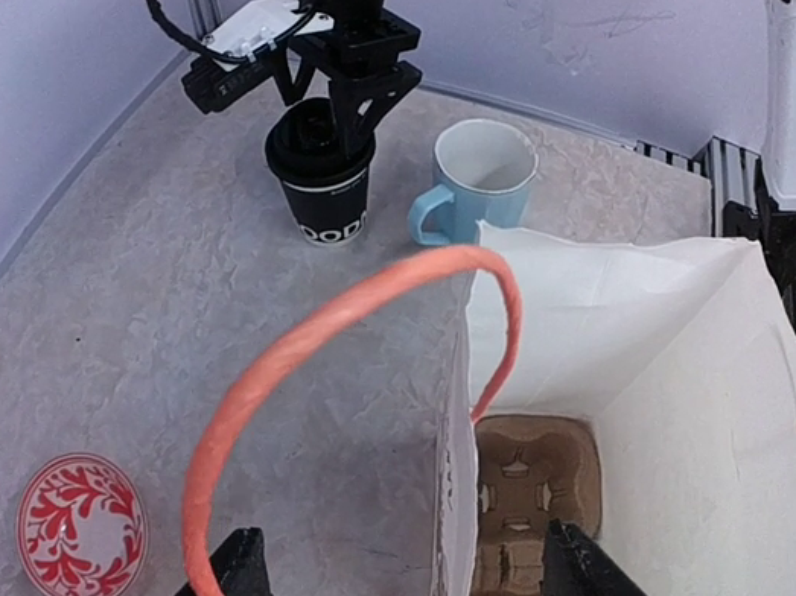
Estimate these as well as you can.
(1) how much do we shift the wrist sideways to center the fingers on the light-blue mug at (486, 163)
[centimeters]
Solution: right: 7.5 cm
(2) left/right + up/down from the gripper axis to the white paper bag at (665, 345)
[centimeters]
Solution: right: 13.2 cm, then down: 4.6 cm
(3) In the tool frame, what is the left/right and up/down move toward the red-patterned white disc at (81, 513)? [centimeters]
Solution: left: 25.0 cm, then down: 22.5 cm
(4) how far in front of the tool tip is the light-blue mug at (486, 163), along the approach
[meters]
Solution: approx. 0.382 m
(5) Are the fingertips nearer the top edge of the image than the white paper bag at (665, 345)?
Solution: no
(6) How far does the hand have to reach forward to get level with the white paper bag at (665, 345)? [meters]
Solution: approx. 0.143 m
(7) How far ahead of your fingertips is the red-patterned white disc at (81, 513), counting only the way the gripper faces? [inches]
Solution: approx. 6.8 in
